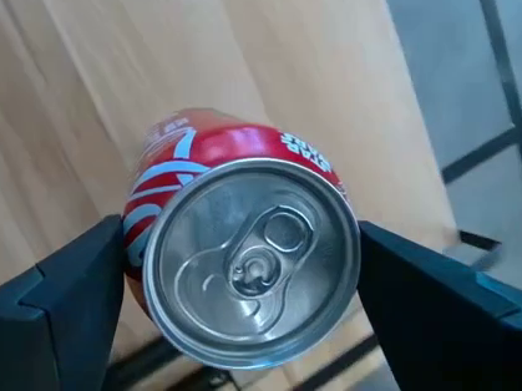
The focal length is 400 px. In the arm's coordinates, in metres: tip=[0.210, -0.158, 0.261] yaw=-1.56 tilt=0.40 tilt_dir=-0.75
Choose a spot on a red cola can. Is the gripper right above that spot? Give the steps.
Red cola can: at (241, 224)
Where the gripper would land: (250, 234)
Gap right in the picture ≈ -0.009 m
Gap up in the picture ≈ 0.006 m
Picture right, in the arm's axes = (cos(yaw), sin(yaw)) = (cos(-1.56), sin(-1.56)) = (0.011, -1.000)
Picture up, in the arm's axes = (-sin(yaw), cos(yaw)) = (1.000, 0.011)
Move = gap right × picture right + gap up × picture up = -0.009 × (0.011, -1.000) + 0.006 × (1.000, 0.011) = (0.006, 0.009) m
New position = tip + move = (0.210, -0.158) + (0.006, 0.009) = (0.216, -0.149) m
Distance to move = √(0.006² + 0.009²) = 0.011 m
Lined up (within 0.02 m)? 0.011 < 0.02, so yes
